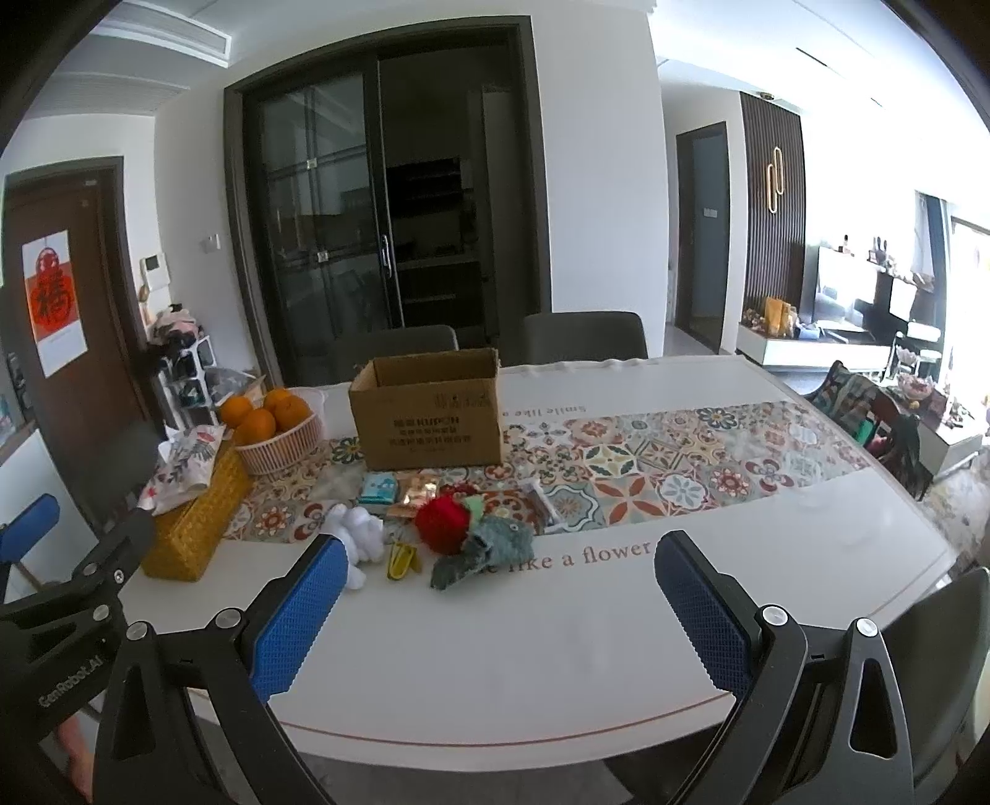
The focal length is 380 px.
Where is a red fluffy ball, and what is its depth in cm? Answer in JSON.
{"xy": [441, 521], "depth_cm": 44.9}
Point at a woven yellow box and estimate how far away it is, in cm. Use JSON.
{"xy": [190, 532], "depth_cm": 40.7}
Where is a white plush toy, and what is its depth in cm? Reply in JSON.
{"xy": [362, 532], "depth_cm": 43.7}
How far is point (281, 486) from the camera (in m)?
0.602
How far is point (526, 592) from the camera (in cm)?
40.7
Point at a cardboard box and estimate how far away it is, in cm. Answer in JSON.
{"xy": [427, 409], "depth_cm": 56.5}
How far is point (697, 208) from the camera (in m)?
2.964
